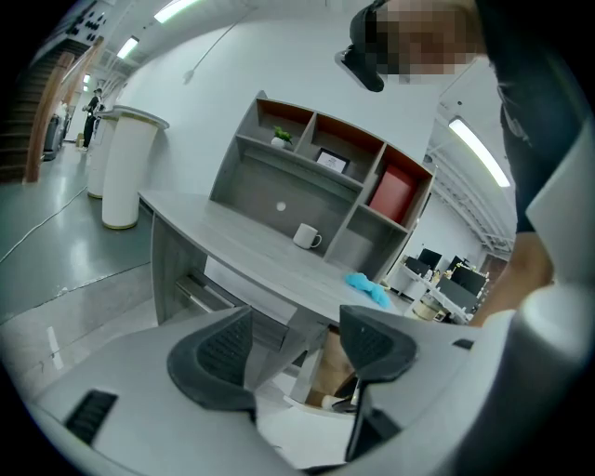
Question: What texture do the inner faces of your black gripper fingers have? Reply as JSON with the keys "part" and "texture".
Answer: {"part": "gripper fingers", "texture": "ridged"}

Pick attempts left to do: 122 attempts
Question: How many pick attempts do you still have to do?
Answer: I have 122 pick attempts left to do.

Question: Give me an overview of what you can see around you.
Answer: You are facing a grey desk with a shelf unit on top, in a large white-walled indoor space with strip lights on the ceiling. A person in dark clothing is close by on the right, and more desks with monitors are in the background. On the left there are white rounded counters and a staircase.

Question: Identify the one closer to the camera: point <297, 296> or point <197, 182>.
Answer: point <297, 296>

Question: I'd like to know which is nearer the camera: the point at <243, 244> or the white mug at <306, 239>.
Answer: the point at <243, 244>

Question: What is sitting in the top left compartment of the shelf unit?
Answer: A small potted plant

Question: Estimate depth: the blue cloth at <369, 290>.
Answer: 440 millimeters

